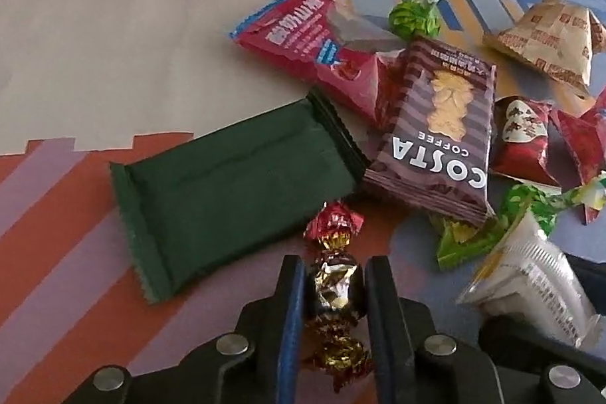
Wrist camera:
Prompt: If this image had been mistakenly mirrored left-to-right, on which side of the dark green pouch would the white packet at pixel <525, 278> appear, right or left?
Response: Left

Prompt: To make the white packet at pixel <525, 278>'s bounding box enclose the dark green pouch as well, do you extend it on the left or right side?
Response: Left

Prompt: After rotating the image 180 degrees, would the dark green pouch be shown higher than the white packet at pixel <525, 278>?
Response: No

